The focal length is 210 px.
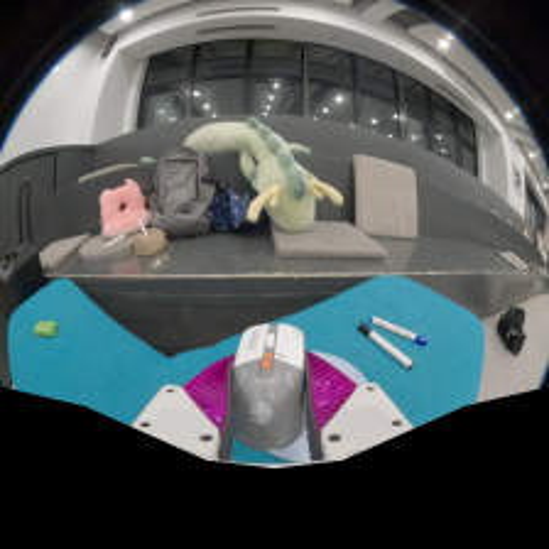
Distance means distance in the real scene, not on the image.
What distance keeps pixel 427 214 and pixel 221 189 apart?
4.482 feet

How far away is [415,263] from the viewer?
77.4 centimetres

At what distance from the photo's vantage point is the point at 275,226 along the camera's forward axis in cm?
98.4

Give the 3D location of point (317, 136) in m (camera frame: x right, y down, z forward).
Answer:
(0.330, -1.069, 1.394)

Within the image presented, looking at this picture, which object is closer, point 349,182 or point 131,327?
point 131,327

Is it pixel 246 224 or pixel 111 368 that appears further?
pixel 246 224

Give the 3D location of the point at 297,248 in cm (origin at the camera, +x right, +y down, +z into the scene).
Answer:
(8.1, -8.8, 74.9)

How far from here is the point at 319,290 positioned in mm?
663

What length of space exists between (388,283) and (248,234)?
26.41 inches

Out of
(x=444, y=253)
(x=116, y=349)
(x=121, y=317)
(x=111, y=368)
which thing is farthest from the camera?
(x=444, y=253)

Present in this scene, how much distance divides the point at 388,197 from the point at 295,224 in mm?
652

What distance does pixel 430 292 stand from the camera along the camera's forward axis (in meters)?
0.55

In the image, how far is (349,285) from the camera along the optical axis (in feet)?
2.17

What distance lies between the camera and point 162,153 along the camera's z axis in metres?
1.32

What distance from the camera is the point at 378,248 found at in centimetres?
80.1

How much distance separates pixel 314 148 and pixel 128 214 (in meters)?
1.37

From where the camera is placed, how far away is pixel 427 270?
0.71 metres

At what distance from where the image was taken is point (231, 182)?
1020 millimetres

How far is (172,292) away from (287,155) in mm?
672

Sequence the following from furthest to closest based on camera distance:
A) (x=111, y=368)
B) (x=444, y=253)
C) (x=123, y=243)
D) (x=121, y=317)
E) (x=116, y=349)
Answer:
(x=444, y=253)
(x=123, y=243)
(x=121, y=317)
(x=116, y=349)
(x=111, y=368)

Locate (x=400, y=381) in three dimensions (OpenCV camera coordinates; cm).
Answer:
(21.4, 18.3, 28.3)

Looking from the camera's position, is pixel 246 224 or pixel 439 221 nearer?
pixel 246 224

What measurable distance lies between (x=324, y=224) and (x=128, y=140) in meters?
1.73
